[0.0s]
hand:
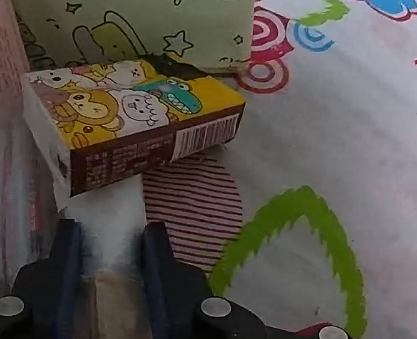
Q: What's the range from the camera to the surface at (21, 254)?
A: 116mm
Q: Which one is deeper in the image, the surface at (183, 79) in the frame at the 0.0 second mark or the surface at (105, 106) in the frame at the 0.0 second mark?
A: the surface at (183, 79) in the frame at the 0.0 second mark
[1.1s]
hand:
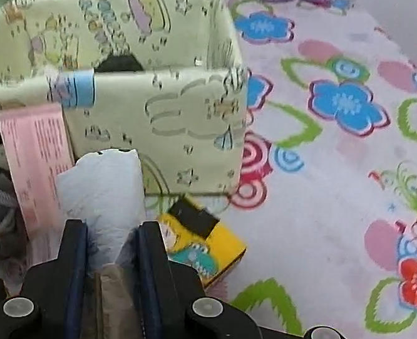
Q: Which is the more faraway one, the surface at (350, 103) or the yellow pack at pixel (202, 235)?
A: the surface at (350, 103)
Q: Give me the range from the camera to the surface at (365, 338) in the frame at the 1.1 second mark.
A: 196mm
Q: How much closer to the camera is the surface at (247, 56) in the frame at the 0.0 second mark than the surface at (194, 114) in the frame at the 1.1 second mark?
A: 35mm
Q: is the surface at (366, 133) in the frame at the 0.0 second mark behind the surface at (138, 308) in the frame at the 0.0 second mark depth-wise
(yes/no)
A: yes
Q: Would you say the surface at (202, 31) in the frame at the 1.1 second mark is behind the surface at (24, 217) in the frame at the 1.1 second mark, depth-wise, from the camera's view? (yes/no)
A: yes
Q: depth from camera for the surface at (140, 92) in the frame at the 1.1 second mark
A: 200mm
